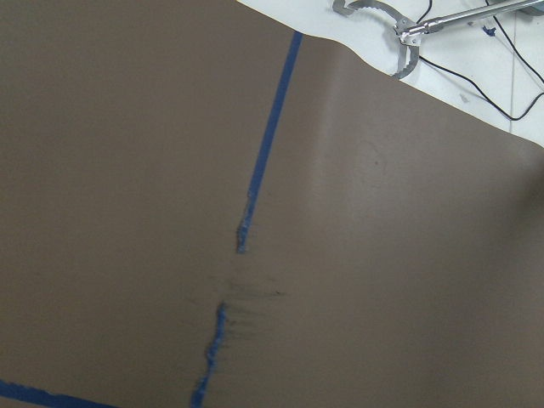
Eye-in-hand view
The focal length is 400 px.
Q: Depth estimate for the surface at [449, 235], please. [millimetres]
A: ~433 mm.
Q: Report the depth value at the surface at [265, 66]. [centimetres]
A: ~41.4 cm.
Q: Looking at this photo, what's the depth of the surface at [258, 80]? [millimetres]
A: ~407 mm.
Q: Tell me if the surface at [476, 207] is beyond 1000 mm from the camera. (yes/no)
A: No.
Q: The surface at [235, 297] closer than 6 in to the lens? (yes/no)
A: No.
